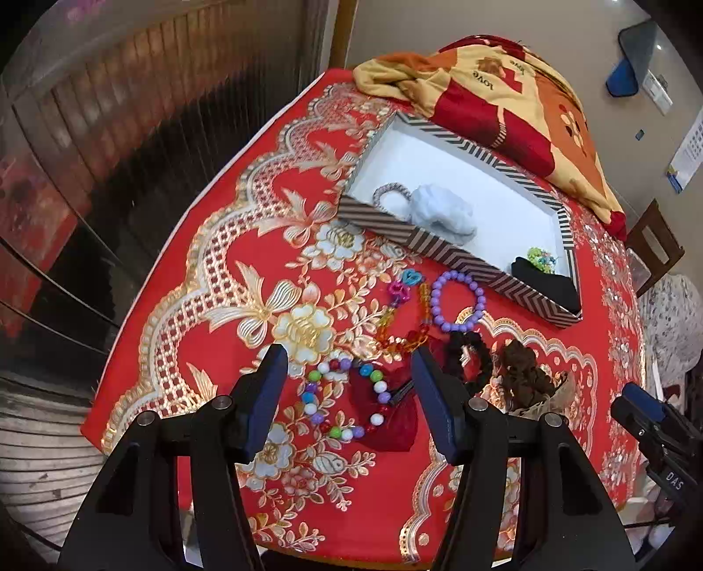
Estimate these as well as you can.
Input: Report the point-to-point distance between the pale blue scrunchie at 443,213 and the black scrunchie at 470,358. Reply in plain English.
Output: Approximately 14.4 cm.
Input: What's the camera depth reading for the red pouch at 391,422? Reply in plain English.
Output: I'd say 19.2 cm.
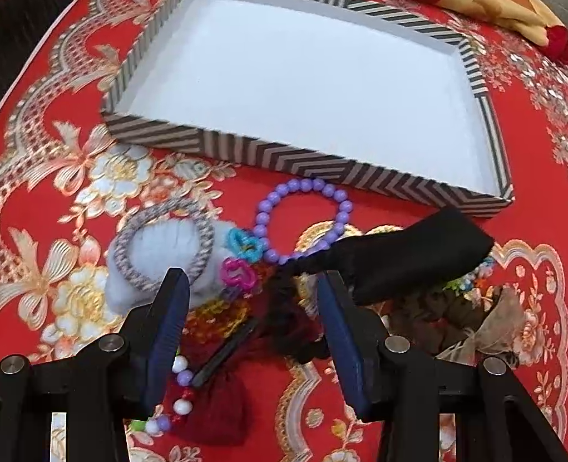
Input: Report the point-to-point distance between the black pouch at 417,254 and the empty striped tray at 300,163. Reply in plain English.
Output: Approximately 9.9 cm.
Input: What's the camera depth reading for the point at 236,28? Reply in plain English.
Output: I'd say 30.5 cm.
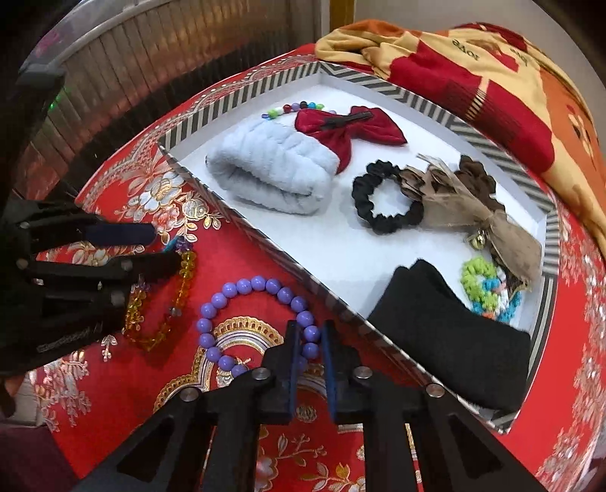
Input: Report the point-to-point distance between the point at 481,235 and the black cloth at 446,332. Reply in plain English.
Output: Approximately 9.0 cm.
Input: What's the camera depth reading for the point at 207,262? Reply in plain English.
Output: I'd say 14.8 cm.
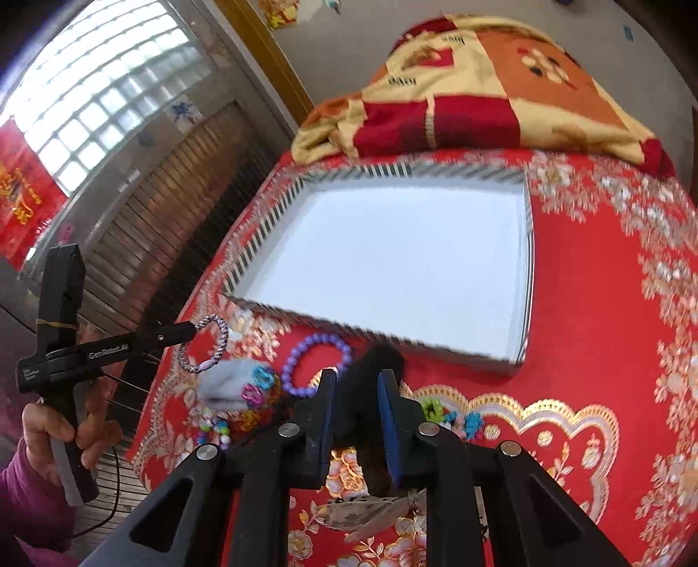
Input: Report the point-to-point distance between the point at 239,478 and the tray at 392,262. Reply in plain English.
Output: Approximately 24.7 cm.
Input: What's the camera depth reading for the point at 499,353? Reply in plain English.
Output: I'd say 19.0 cm.
